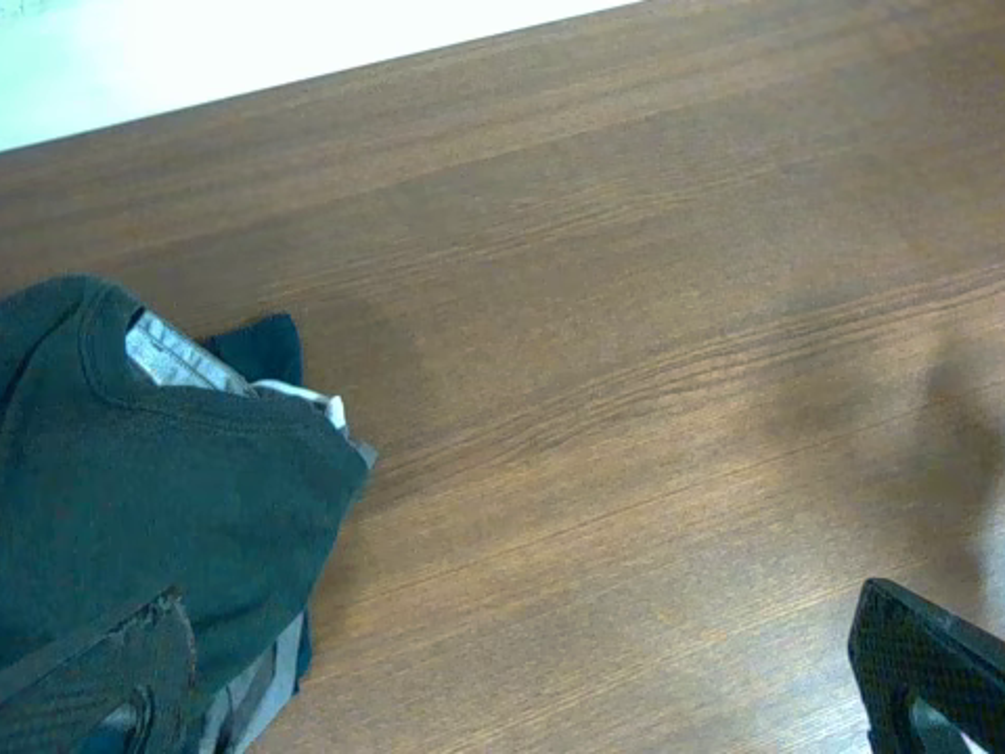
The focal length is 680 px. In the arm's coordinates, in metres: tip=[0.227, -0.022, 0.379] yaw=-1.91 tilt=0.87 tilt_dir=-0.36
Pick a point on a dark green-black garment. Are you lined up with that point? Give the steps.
Dark green-black garment: at (72, 489)
Spot straight below the gripper: (513, 666)
Gap right in the image ~ -0.232 m
Gap up in the image ~ 0.080 m
Image right, in the arm's axes = (cos(yaw), sin(yaw)) = (cos(-1.91), sin(-1.91)) = (-0.333, -0.943)
Image up, in the arm's axes = (-sin(yaw), cos(yaw)) = (0.943, -0.333)
Move = gap right * image right + gap up * image up = -0.232 * (-0.333, -0.943) + 0.080 * (0.943, -0.333) = (0.153, 0.192) m
Target = tip + move = (0.227, -0.022) + (0.153, 0.192) = (0.380, 0.170) m
Length of the move = sqrt(0.153**2 + 0.192**2) = 0.246 m
Lined up (within 0.02 m)? 0.246 >= 0.02, so no
